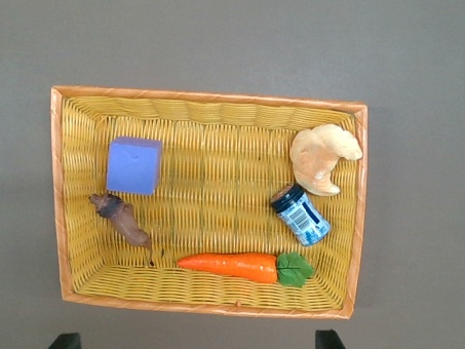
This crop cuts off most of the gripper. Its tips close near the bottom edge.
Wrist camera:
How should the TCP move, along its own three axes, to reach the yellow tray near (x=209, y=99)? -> 0.6 centimeters to the left / 13.6 centimeters up / 34.0 centimeters forward
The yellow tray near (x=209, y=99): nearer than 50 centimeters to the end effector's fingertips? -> Yes
